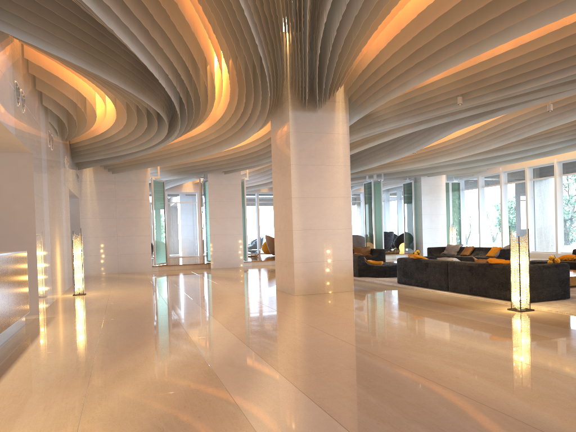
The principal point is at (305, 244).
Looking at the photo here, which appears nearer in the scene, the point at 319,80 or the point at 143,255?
the point at 319,80

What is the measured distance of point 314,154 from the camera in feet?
31.7

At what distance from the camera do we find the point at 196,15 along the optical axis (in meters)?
6.87

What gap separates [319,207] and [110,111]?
6.03m

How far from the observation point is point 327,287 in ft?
32.0

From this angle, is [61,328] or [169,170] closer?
[61,328]

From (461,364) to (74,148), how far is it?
526 inches

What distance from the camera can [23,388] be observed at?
399 cm

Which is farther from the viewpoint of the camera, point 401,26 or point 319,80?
point 319,80

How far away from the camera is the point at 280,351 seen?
4971 mm

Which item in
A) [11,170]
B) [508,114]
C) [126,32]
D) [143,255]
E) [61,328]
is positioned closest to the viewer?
[126,32]

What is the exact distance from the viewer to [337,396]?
11.6 ft

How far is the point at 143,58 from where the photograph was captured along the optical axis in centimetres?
658

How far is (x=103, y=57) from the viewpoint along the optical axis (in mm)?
6955

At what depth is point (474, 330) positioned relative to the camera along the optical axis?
5.73 meters

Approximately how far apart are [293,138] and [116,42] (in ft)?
11.8

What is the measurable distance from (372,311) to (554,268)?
2.95 m

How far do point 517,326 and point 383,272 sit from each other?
667cm

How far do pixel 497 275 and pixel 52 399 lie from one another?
261 inches

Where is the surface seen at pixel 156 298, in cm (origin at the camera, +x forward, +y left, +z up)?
(970, 289, -105)

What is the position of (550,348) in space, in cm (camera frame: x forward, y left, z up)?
(477, -234, -99)

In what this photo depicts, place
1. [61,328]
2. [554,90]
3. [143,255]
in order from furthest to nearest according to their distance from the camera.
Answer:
[143,255]
[554,90]
[61,328]

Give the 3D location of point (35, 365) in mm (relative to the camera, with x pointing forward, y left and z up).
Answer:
(4705, 2543, -1142)
